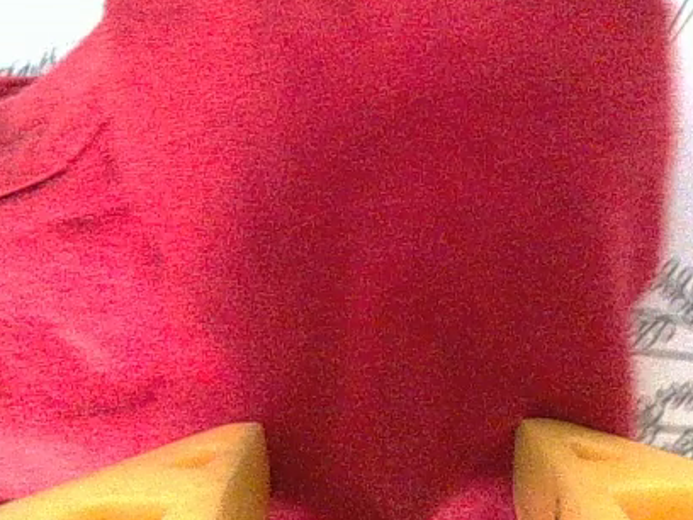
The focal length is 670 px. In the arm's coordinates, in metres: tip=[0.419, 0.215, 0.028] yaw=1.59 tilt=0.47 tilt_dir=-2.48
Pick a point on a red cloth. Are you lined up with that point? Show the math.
Red cloth: pixel (338, 208)
Spot straight below the gripper: (393, 448)
Gap right in the image ≈ -0.006 m
Gap up in the image ≈ 0.034 m
Image right, in the arm's axes = (cos(yaw), sin(yaw)) = (cos(1.59), sin(1.59)) = (-0.019, 1.000)
Image up, in the arm's axes = (-sin(yaw), cos(yaw)) = (-1.000, -0.019)
Move = gap right × image right + gap up × image up = -0.006 × (-0.019, 1.000) + 0.034 × (-1.000, -0.019) = (-0.034, -0.007) m
Target = tip + move = (0.419, 0.215) + (-0.034, -0.007) = (0.385, 0.208) m
Distance to move = √((-0.034)² + (-0.007)²) = 0.035 m
Lined up (within 0.02 m)? 0.035 ≥ 0.02, so no
